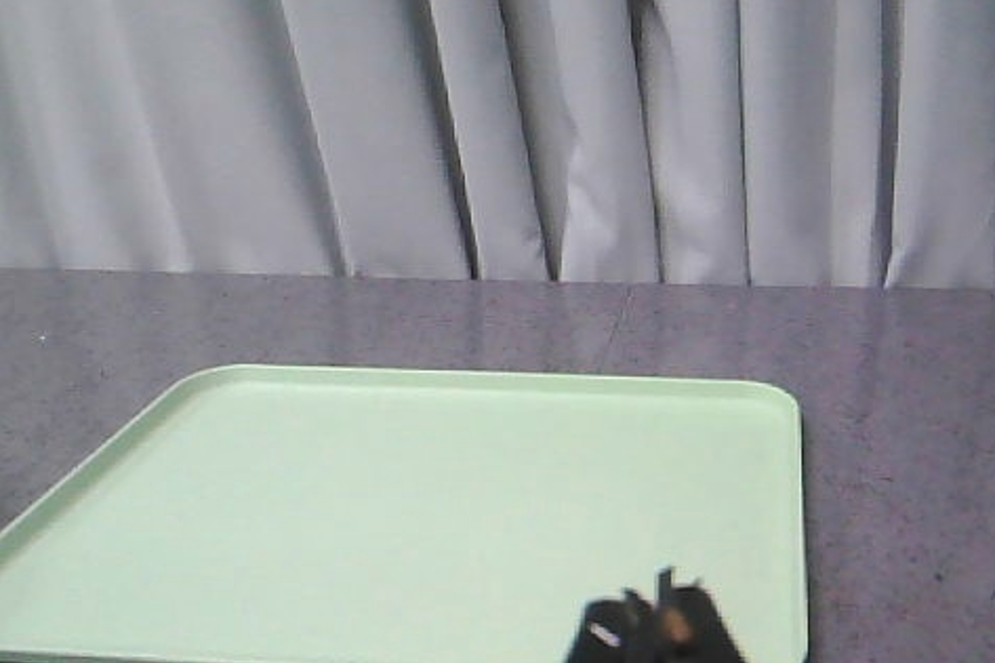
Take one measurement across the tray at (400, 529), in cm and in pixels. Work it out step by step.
True size ≈ 37.3 cm
Opposite edges: (21, 517), (801, 543)
Apparent size = √((801 − 21)² + (543 − 517)²) = 780 px
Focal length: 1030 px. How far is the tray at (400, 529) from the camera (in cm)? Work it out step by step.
Distance = focal length × true size / apparent size = 1030 × 37.3 / 780 = 49.3 cm
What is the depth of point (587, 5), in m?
0.731
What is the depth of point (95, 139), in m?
0.822
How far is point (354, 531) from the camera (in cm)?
49.2
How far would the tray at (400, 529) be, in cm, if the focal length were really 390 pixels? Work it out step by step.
Distance = focal length × true size / apparent size = 390 × 37.3 / 780 = 18.6 cm
